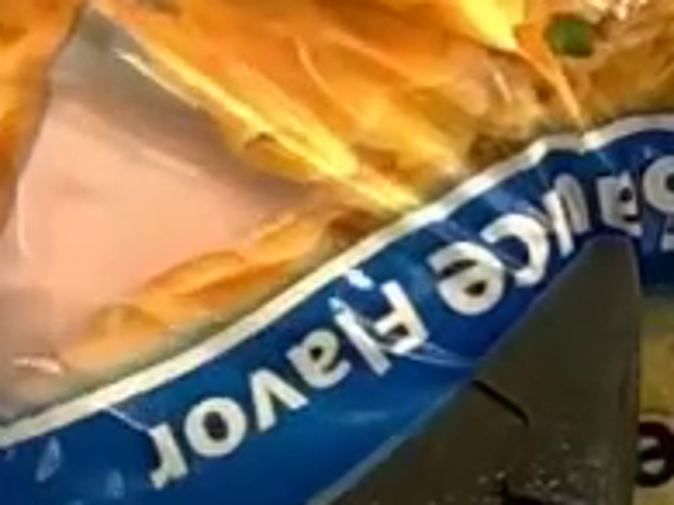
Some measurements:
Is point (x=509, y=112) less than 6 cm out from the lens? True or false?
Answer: false
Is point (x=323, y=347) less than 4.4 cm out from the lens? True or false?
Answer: false
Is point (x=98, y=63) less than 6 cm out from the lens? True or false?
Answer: false
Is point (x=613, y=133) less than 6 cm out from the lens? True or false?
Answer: false
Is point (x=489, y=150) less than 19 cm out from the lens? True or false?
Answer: true
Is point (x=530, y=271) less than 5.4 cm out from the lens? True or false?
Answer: false
